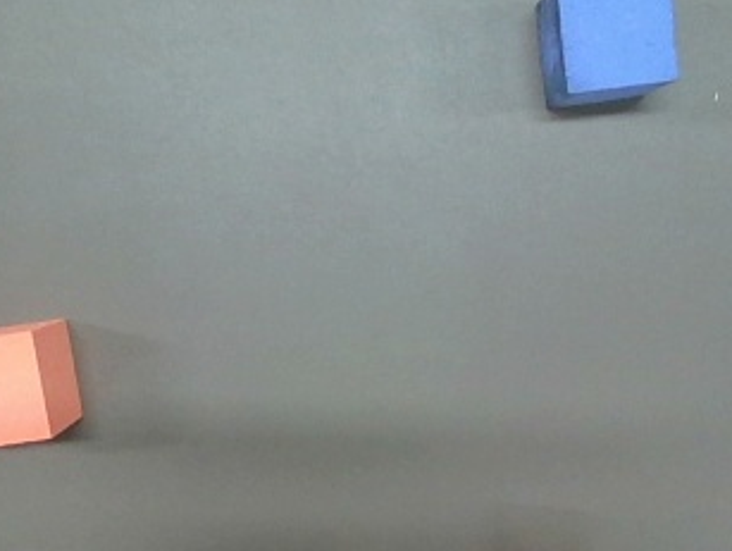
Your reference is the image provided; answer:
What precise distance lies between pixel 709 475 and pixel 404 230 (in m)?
0.244

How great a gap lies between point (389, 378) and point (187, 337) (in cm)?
12.6

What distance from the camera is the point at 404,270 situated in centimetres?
56.0

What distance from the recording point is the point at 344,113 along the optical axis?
21.80 inches

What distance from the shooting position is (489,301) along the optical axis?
22.07 inches

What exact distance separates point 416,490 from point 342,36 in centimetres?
27.5

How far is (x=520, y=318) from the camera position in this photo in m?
0.561

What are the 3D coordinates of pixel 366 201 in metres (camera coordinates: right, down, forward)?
(0.000, -0.043, 0.557)

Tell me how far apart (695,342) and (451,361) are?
148 millimetres

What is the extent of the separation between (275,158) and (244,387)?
0.139 m

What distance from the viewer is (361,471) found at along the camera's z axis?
1.863 feet

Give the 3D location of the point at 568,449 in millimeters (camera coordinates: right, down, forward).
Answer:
(126, 108, 566)

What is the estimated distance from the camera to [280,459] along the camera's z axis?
568mm

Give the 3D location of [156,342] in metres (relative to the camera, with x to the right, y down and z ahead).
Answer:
(-0.128, 0.041, 0.563)

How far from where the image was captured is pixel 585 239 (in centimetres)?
55.8

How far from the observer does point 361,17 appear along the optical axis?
0.550 metres

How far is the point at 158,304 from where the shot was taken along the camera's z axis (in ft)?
1.843

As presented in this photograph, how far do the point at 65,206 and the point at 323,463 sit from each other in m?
0.220
